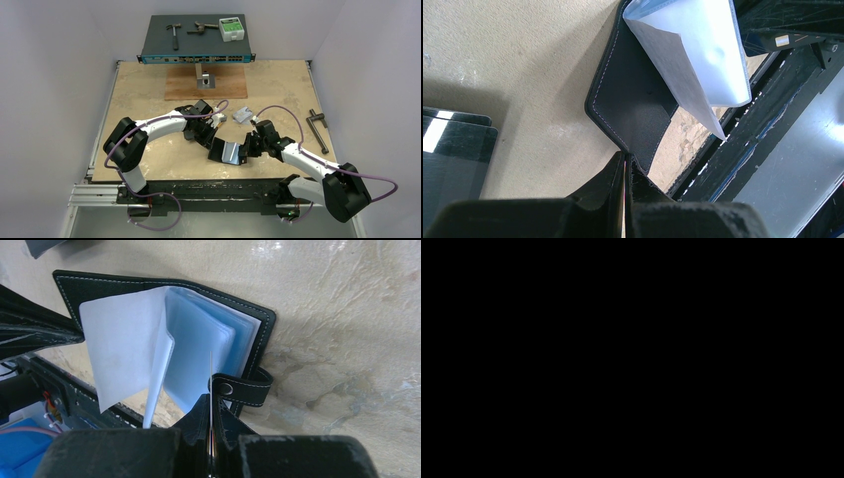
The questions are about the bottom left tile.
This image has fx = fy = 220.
> what depth is the thin leaf at column 211, row 370 at
Round it.
6 in
> Tell me the distance between the camera and pixel column 191, row 282. Round it.
6 in
> Judge whether pixel column 200, row 330 lies more than 2 in away from the camera.
yes
> Let me know whether pixel column 341, row 298 is farther from the camera than 3.1 in.
yes
> Camera-to-pixel column 28, row 253 range? Round it.
11 in
